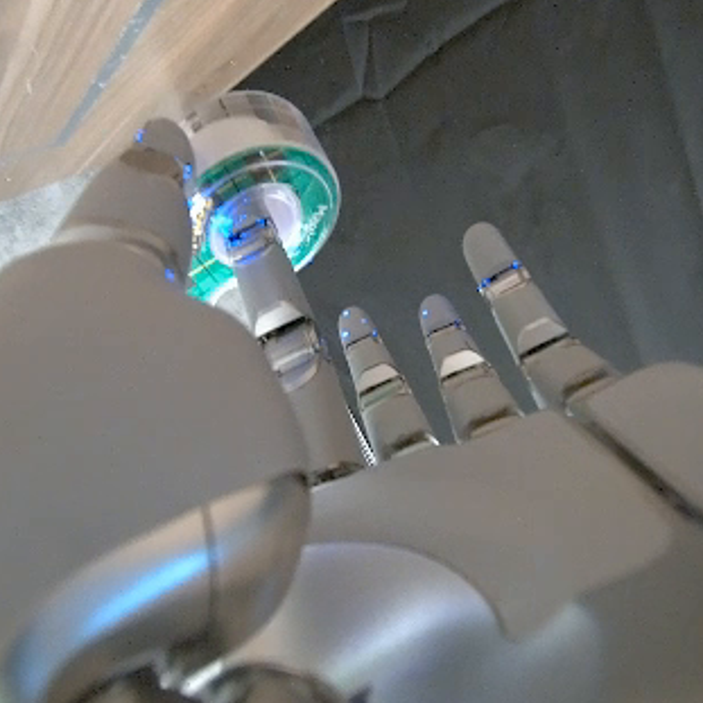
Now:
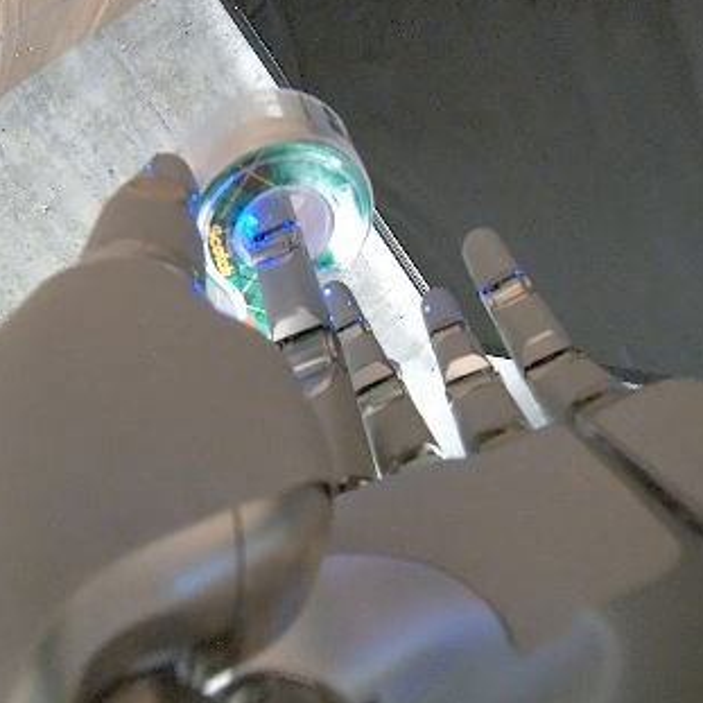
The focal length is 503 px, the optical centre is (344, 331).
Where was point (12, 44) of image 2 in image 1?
out of view
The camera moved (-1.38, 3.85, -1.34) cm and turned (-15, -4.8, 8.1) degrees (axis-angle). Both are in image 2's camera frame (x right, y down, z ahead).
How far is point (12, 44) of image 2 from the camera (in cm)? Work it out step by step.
Same point in image 1: out of view, so can't triangulate
Depth ≈ 53.8 cm
